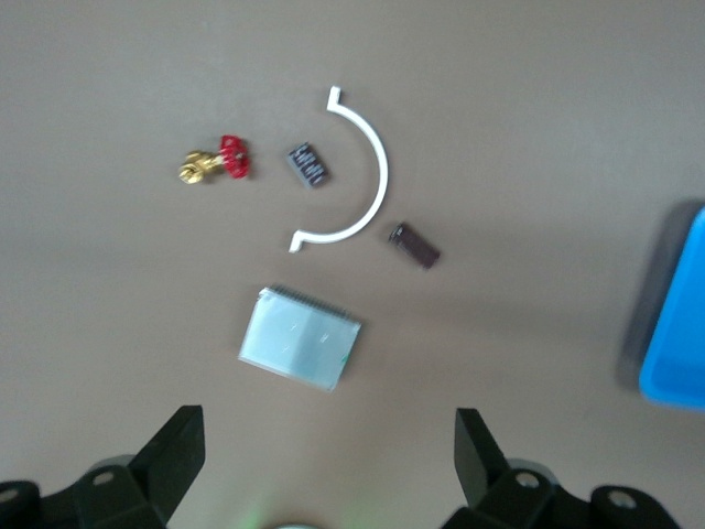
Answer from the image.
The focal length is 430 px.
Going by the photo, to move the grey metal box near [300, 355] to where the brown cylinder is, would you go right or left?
right
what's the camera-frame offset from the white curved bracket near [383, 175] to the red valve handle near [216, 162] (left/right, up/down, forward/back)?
left: 19.9 centimeters, up: 1.5 centimeters, back: 0.5 centimeters
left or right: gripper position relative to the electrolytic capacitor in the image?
right
